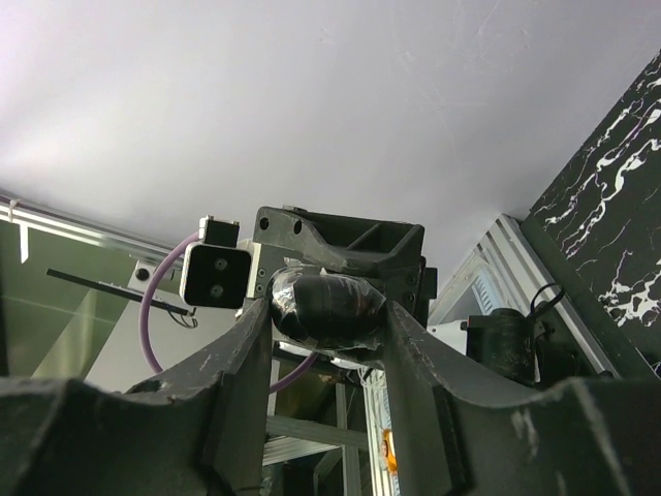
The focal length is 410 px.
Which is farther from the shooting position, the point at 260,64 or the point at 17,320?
the point at 17,320

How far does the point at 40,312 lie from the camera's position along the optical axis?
107.07 inches

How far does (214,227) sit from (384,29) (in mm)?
421

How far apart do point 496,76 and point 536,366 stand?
404 mm

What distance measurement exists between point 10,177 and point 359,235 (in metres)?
0.753

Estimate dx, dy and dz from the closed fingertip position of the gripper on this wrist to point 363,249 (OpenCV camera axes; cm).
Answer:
(1.6, -2.1, 5.4)

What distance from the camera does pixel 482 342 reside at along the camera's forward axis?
456mm

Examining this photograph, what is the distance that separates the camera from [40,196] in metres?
0.718

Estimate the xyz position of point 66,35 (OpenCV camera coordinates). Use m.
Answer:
(-0.369, -0.298, 0.551)

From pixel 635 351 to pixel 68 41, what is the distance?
81.4 centimetres

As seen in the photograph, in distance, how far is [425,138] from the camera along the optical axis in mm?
643

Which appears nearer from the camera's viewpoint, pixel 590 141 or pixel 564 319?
pixel 564 319

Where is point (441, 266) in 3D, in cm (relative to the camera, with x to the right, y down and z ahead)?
(21.4, 2.8, 81.1)

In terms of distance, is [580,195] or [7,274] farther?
[7,274]

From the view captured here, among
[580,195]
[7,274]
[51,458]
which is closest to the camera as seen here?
[51,458]

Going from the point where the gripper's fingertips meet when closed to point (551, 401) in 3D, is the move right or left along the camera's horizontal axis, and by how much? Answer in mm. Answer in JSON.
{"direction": "right", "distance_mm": 21}

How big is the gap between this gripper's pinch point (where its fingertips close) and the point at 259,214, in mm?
112

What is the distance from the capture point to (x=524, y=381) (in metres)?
0.427

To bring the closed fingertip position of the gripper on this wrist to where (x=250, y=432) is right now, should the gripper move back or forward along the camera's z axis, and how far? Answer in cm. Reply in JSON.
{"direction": "back", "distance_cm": 6.2}

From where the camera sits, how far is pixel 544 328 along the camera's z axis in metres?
0.556

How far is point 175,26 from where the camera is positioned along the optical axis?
54.4cm

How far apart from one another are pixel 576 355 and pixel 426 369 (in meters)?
0.506

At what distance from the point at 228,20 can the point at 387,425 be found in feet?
2.651

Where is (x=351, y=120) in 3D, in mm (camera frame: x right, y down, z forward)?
(26, -204, 625)

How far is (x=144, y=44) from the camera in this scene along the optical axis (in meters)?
0.558

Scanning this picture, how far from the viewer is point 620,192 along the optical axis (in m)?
0.512

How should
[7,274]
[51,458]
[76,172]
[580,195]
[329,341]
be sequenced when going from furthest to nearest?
[7,274] > [76,172] > [580,195] > [329,341] > [51,458]
